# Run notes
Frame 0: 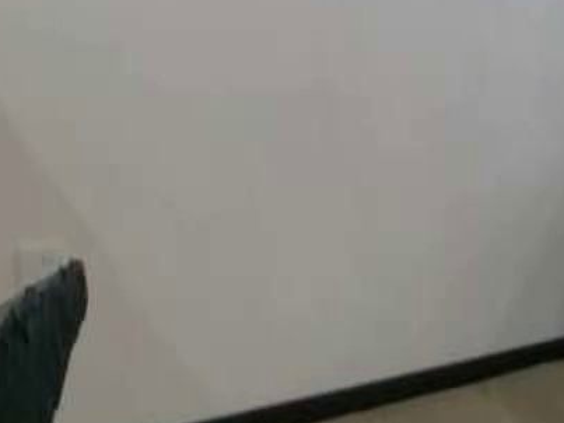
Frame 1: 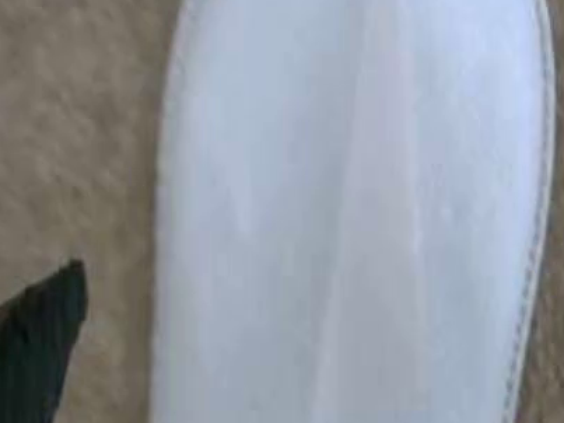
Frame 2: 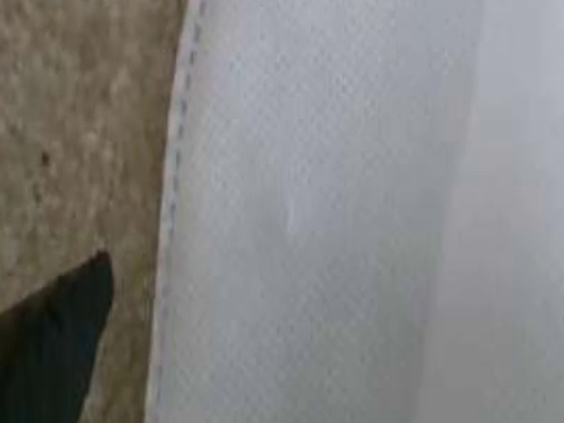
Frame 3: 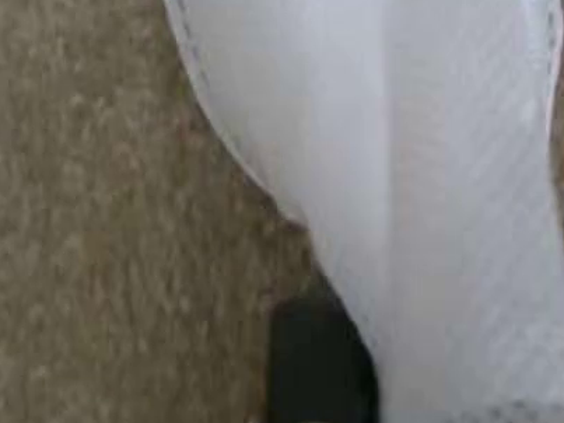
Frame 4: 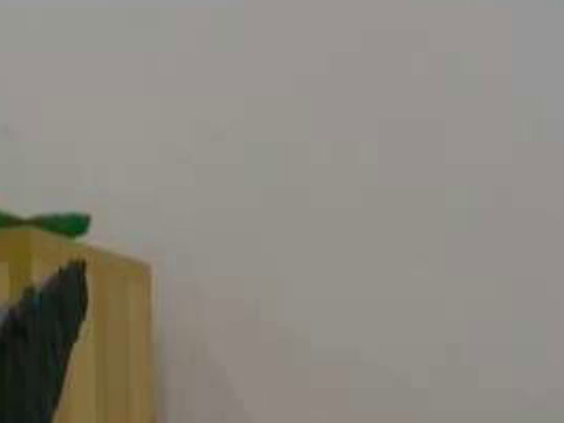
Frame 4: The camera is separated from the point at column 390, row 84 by 1.1 meters.
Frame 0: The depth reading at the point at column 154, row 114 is 1.4 meters.
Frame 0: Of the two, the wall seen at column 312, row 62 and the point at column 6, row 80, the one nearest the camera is the point at column 6, row 80.
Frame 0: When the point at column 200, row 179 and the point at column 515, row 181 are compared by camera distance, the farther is the point at column 515, row 181.
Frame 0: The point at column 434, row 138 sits 1.7 meters from the camera.
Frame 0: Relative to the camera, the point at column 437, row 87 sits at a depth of 1.7 meters.
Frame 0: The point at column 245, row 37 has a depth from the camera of 1.5 meters.
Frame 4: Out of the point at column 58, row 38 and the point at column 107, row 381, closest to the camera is the point at column 107, row 381.
